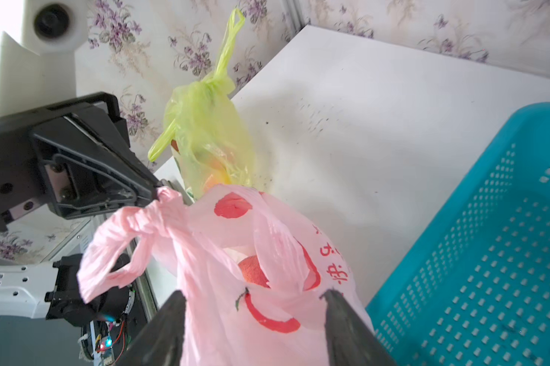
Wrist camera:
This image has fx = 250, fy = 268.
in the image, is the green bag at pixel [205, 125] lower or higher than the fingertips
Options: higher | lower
higher
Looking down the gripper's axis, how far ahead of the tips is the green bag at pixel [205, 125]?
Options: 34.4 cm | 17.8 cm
34.4 cm
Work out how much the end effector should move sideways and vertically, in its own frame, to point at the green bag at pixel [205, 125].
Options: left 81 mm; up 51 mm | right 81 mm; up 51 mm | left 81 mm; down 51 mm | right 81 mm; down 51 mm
left 81 mm; down 51 mm
